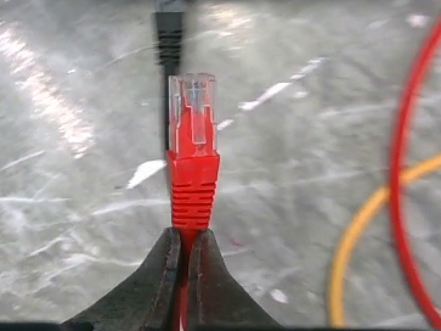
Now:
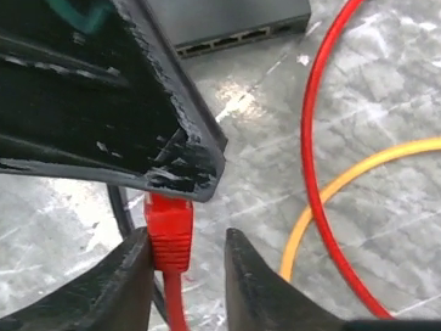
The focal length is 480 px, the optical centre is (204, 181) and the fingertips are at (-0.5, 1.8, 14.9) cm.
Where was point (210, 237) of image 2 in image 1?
[267, 202]
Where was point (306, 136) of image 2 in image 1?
[402, 111]
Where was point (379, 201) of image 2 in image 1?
out of view
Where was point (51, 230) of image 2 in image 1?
[84, 161]
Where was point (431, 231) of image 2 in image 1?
out of view
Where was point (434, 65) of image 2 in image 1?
out of view
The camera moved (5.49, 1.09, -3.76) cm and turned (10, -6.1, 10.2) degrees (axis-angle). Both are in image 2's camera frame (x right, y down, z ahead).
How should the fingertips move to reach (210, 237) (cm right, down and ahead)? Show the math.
Match in image 1: (267, 202)
Lens distortion: small
Without the rotation = (267, 202) rotated by (-10, 6.1, -10.2) degrees = (332, 272)
Disparity in x = 332 - 210 = 122 px
Pixels from centre = 332 - 204 = 128 px
Depth = (focal length * move right - pixels from centre * move ahead) / disparity = (480 * 5.49 - 128 * (-3.76)) / 122 = (2635.2 - (-481.28)) / 122 = 3116.48 / 122 = 25.5 cm
Right of the camera = (x - centre x) * depth / focal length = (210 - 204) * 25.5 / 480 = 0.3 cm
Down from the camera = (y - centre y) * depth / focal length = (237 - 181) * 25.5 / 480 = 3.0 cm
From the fingertips = (right, down, depth) - fingertips = (0.3, 3.0, 25.5) - (-0.5, 1.8, 14.9) = (0.8, 1.2, 10.6) cm
Is that point where the fingertips would close? no
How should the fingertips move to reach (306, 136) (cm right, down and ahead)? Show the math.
Match in image 1: (402, 111)
Lens distortion: small
Without the rotation = (402, 111) rotated by (-10, 6.1, -10.2) degrees = (452, 154)
Disparity in x = 452 - 306 = 146 px
Pixels from centre = 452 - 204 = 248 px
Depth = (focal length * move right - pixels from centre * move ahead) / disparity = (480 * 5.49 - 248 * (-3.76)) / 146 = (2635.2 - (-932.48)) / 146 = 3567.68 / 146 = 24.4 cm
Right of the camera = (x - centre x) * depth / focal length = (306 - 204) * 24.4 / 480 = 5.2 cm
Down from the camera = (y - centre y) * depth / focal length = (136 - 181) * 24.4 / 480 = -2.3 cm
From the fingertips = (right, down, depth) - fingertips = (5.2, -2.3, 24.4) - (-0.5, 1.8, 14.9) = (5.7, -4.1, 9.5) cm
Is that point where the fingertips would close? no
